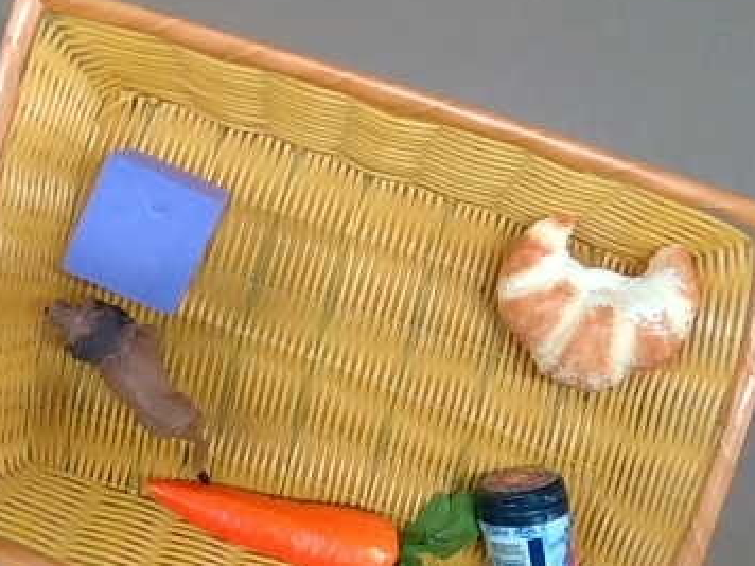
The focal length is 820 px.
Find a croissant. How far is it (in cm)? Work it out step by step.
Location: (594, 325)
Opposite edges: (499, 282), (688, 332)
Apparent size = √((688 - 499)² + (332 - 282)²) = 196 px
Actual size ≈ 9.6 cm
Depth = focal length × actual size / apparent size = 820 × 9.6 / 196 = 40.2 cm
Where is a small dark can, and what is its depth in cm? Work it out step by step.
Location: (524, 503)
Opposite edges: (490, 558), (571, 544)
Apparent size = √((571 - 490)² + (558 - 544)²) = 82 px
Actual size ≈ 4.3 cm
Depth = focal length × actual size / apparent size = 820 × 4.3 / 82 = 43.0 cm
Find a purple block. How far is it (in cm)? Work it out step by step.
Location: (147, 227)
Opposite edges: (117, 291), (172, 167)
Apparent size = √((172 - 117)² + (291 - 167)²) = 136 px
Actual size ≈ 6.6 cm
Depth = focal length × actual size / apparent size = 820 × 6.6 / 136 = 39.8 cm
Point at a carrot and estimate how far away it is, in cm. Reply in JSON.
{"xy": [348, 547], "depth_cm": 43.8}
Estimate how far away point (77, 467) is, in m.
0.474
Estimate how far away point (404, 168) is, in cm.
43.5
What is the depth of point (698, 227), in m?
0.405
